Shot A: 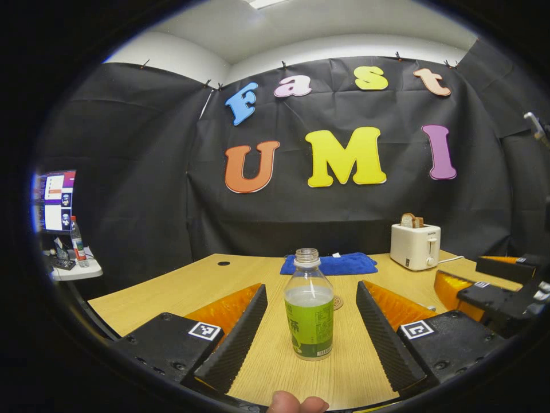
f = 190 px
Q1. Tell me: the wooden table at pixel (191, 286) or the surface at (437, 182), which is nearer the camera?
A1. the wooden table at pixel (191, 286)

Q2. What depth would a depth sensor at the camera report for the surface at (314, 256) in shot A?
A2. ~6.5 inches

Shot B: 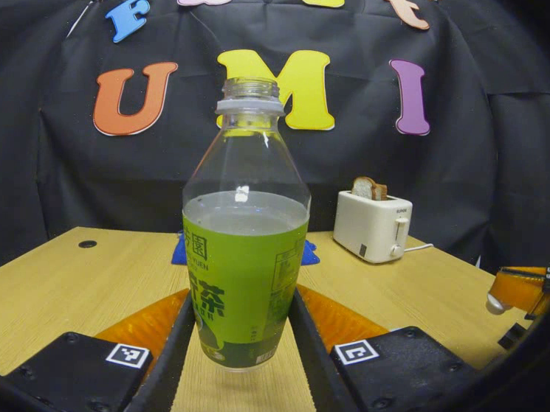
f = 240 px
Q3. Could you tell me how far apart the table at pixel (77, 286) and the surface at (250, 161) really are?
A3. ~17.0 inches

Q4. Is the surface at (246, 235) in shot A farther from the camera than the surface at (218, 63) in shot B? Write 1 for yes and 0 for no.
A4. 1

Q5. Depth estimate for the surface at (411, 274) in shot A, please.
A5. ~15.3 inches

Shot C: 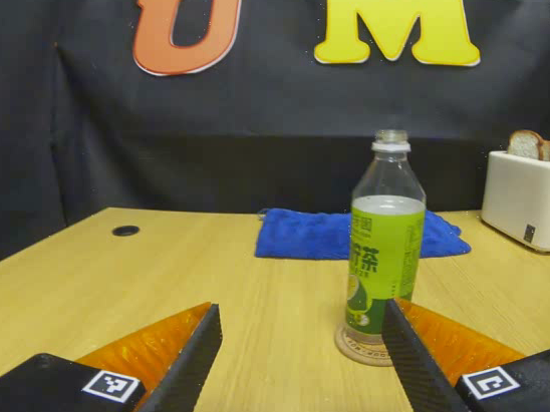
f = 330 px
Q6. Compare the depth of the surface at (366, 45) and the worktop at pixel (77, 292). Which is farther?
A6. the surface at (366, 45)

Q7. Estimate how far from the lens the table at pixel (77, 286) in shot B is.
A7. ~11.1 inches

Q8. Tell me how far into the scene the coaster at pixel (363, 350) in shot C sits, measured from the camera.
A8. ~9.4 inches

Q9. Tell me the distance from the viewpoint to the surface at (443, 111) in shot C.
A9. ~19.9 inches

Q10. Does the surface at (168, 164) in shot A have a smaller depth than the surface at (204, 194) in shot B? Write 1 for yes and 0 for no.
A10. 0

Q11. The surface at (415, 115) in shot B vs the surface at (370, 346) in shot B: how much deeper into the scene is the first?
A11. ~21.1 inches

